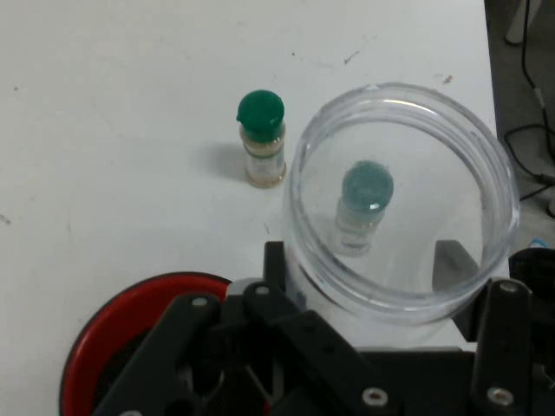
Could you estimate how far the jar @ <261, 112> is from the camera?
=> About 40.1 centimeters.
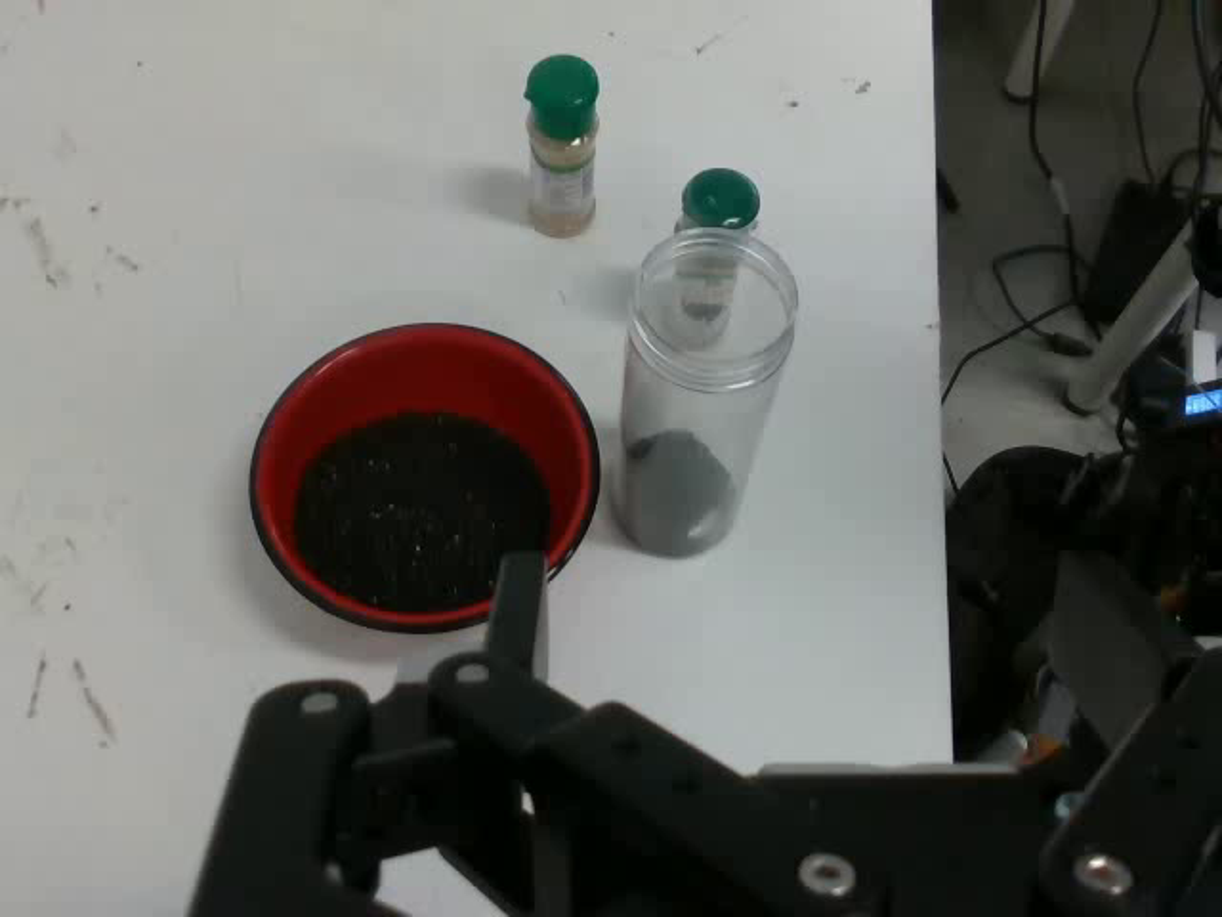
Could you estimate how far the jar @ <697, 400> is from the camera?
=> About 43.5 centimeters.
